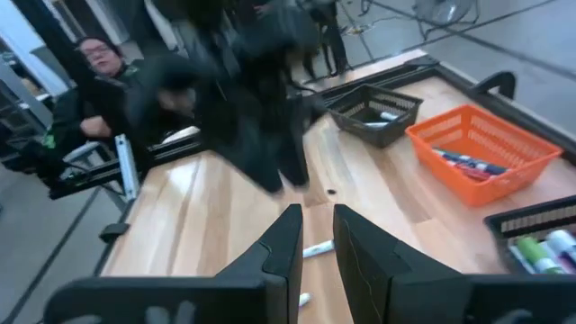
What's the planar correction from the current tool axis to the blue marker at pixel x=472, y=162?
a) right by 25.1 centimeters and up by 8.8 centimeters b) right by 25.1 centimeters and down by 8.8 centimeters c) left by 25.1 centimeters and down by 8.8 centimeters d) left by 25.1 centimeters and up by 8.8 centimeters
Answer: b
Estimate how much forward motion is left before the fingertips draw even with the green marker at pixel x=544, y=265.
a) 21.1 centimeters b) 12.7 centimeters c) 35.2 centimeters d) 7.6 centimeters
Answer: b
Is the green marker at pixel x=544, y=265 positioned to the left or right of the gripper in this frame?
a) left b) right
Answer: b
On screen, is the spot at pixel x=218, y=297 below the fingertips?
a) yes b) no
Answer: a
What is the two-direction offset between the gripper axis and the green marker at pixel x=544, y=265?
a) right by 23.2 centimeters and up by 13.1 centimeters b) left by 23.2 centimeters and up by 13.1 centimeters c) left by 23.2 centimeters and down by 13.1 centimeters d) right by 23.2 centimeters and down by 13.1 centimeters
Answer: d
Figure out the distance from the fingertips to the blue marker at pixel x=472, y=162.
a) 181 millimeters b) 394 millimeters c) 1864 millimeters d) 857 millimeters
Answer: b
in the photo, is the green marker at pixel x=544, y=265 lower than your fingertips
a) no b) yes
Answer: b
